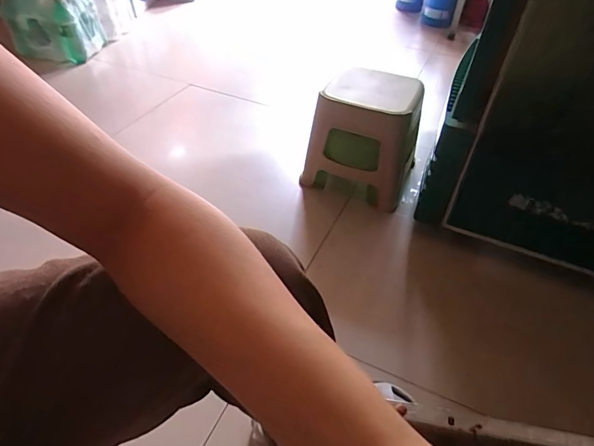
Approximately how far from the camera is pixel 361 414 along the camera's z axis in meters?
0.177

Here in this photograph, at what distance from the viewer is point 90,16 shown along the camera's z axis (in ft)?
5.908

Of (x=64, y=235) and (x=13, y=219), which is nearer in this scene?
(x=64, y=235)

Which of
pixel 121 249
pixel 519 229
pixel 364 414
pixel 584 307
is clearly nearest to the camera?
pixel 364 414

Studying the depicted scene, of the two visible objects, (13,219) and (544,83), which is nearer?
(544,83)

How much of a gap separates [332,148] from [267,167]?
1.484ft

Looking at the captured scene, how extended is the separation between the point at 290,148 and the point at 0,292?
51.14 inches

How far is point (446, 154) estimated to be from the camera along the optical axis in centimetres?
89.5

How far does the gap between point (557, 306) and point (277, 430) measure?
2.822 ft

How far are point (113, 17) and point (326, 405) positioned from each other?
7.451ft

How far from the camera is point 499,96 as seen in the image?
0.811m

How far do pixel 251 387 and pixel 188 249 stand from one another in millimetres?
89

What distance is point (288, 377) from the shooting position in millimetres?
198

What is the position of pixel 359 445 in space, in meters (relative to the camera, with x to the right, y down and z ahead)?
(0.027, 0.097, 0.174)

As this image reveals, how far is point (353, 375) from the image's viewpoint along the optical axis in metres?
0.192

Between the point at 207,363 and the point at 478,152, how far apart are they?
791mm

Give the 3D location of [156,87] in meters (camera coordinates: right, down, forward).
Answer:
(-0.757, -0.729, 2.151)

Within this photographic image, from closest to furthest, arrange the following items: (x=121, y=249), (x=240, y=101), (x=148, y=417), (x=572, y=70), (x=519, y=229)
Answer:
1. (x=121, y=249)
2. (x=148, y=417)
3. (x=572, y=70)
4. (x=519, y=229)
5. (x=240, y=101)

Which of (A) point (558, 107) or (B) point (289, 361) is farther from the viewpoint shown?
(A) point (558, 107)

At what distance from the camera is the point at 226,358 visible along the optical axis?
232 millimetres

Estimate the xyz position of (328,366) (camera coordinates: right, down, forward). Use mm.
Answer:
(15, 70, 194)

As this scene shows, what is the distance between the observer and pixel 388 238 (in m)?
1.039

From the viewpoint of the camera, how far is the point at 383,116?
0.962m
